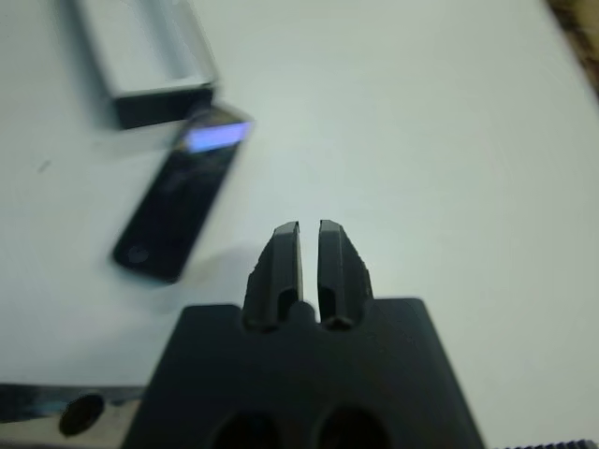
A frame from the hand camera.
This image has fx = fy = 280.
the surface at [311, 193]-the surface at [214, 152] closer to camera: surface at [214, 152]
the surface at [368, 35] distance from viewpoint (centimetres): 22.5
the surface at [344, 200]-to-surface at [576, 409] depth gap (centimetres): 4.3
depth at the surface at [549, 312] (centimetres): 23.5
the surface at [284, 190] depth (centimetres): 16.3
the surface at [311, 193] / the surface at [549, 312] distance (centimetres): 23.4
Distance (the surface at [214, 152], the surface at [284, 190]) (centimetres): 4.3
